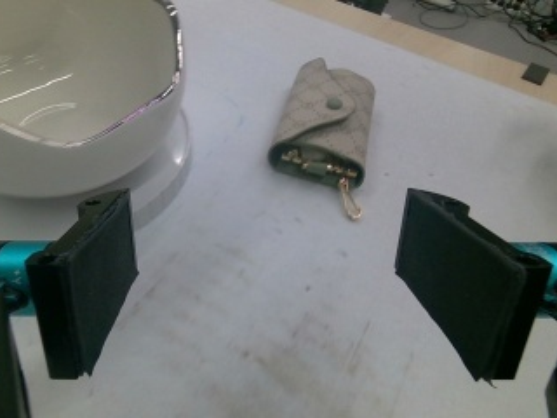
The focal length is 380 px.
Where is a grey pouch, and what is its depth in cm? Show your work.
Location: (321, 138)
Edge pixels: (280, 118), (366, 149)
Size in the image = sqrt((366 - 280)^2 + (149 - 118)^2) = 91 px
Physical size: about 5.8 cm
Distance from the camera = focal length * physical size / size in the image = 380 * 5.8 / 91 = 24.2 cm
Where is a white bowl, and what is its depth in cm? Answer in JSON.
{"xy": [26, 87], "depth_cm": 21.8}
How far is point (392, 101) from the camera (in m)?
0.319
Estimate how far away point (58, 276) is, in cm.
6.8
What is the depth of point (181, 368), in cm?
16.5
